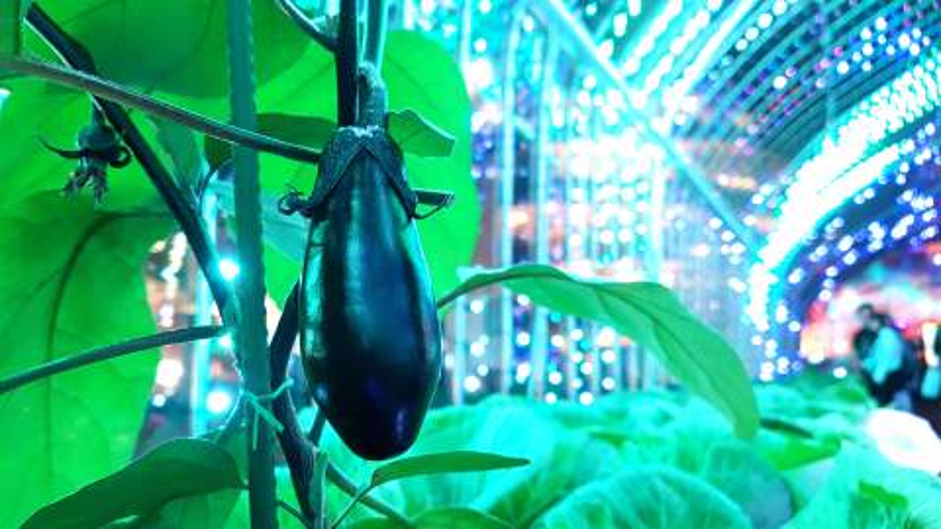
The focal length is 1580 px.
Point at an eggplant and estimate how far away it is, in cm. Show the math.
Pixel: (369, 296)
Endpoints: (357, 128), (381, 457)
Size in the image = √((381 − 357)² + (457 − 128)²) = 330 px
Real size ≈ 14.7 cm
Distance from the camera = focal length × real size / size in the image = 1580 × 14.7 / 330 = 70.4 cm
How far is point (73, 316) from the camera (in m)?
1.044
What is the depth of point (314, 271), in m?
0.717
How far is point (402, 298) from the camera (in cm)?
70.6
